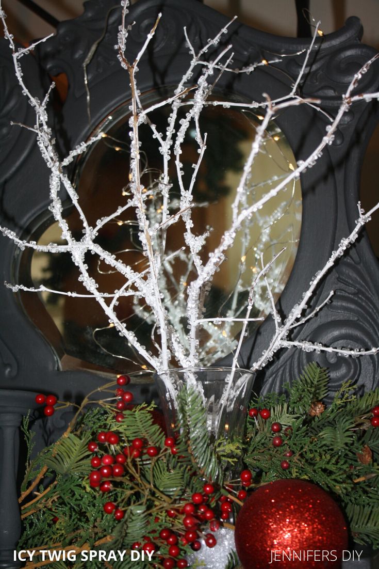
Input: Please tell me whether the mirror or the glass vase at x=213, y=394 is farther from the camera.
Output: The mirror.
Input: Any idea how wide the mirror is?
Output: Approx. 48.2 cm.
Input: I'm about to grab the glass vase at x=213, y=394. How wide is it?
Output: Approx. 11.2 cm.
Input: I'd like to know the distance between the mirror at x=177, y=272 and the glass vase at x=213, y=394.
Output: Approx. 31.2 cm.
